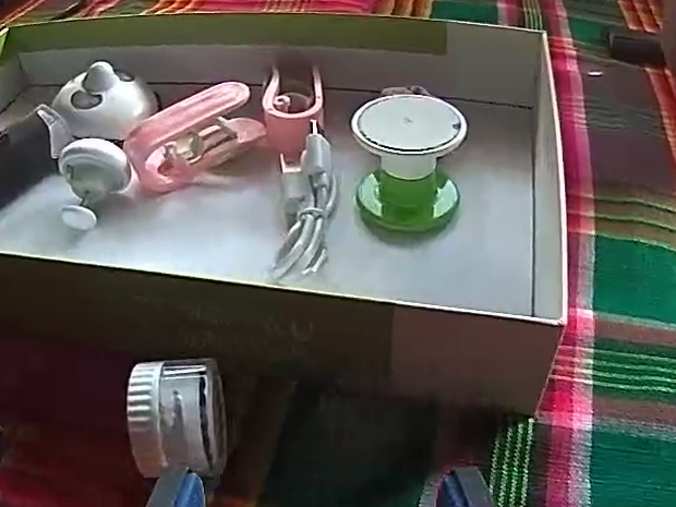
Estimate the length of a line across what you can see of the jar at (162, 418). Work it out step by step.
True span ≈ 2.2 cm
Opposite edges: (125, 418), (225, 418)
Apparent span = 225 - 125 = 100 px
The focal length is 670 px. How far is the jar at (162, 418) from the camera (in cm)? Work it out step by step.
Distance = focal length × true span / apparent span = 670 × 2.2 / 100 = 14.7 cm
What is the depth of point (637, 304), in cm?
18.2
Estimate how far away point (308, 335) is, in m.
0.156
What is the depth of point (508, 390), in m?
0.154
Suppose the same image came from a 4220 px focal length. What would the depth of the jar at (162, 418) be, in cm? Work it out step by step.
Distance = focal length × true span / apparent span = 4220 × 2.2 / 100 = 92.8 cm
